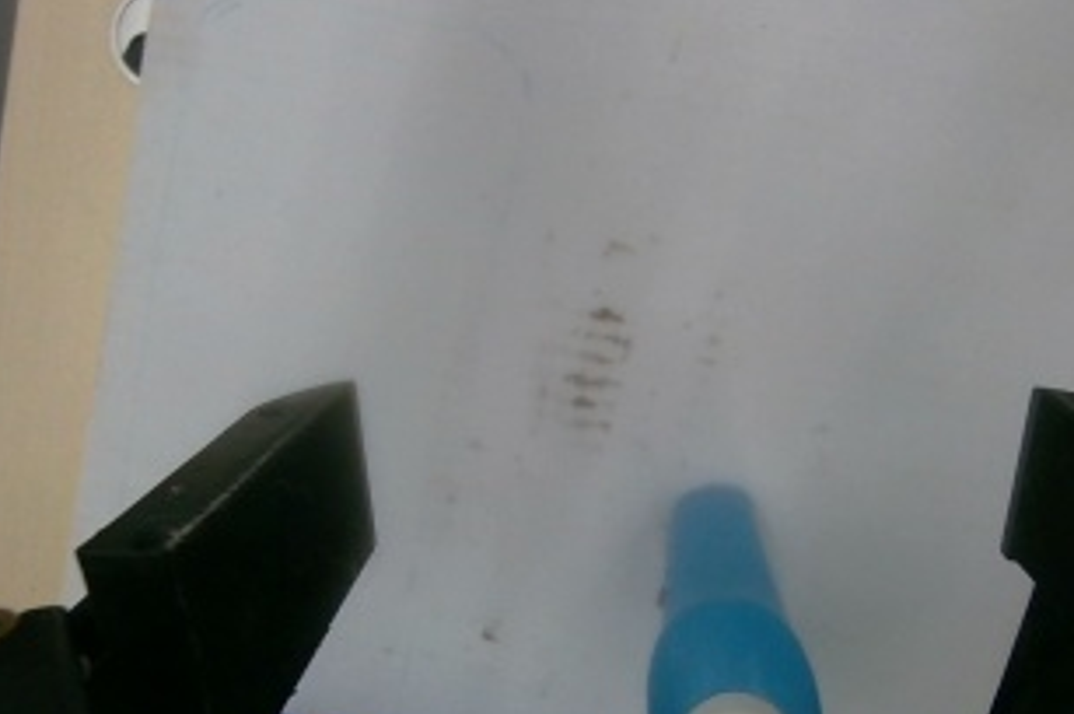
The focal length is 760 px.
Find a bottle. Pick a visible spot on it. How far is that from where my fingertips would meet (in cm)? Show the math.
Where the fingertips would meet: pixel (677, 446), depth ≈ 11.4 cm
Bottle: pixel (736, 652), depth ≈ 21.9 cm
Ahead = object depth − fingertip depth = 21.9 − 11.4 = 10.5 cm
Right of the fingertips ≈ 2.6 cm
Down from the fingertips ≈ 6.7 cm
Straight-line distance = √(ahead² + right² + down²) = √(10.5² + 2.6² + 6.7²) = 12.7 cm
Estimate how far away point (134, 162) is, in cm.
39.4
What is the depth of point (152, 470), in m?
0.41
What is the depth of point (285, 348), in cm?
39.8
